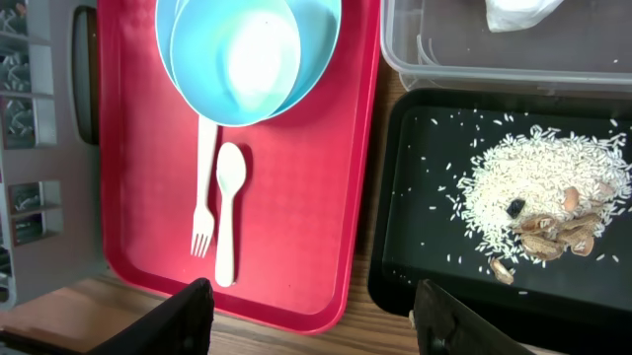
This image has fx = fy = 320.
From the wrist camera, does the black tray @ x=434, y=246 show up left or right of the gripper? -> Right, judging by the image.
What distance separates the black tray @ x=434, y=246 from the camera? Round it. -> Roughly 0.29 metres from the viewpoint.
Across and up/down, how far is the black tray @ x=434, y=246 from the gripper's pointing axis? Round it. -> You'd move 0.11 metres to the right and 0.11 metres down.
